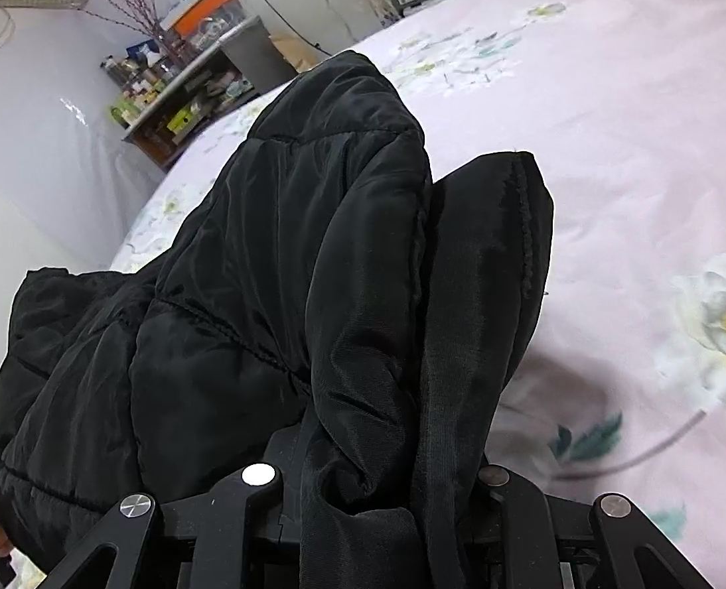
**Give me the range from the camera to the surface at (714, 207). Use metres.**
roughly 0.181 metres

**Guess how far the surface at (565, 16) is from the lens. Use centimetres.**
roughly 42.2 centimetres

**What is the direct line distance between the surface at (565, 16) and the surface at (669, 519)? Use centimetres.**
roughly 59.5 centimetres

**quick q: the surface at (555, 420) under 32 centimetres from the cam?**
yes

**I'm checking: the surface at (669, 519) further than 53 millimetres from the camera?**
yes

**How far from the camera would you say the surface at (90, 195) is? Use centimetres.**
roughly 140.3 centimetres

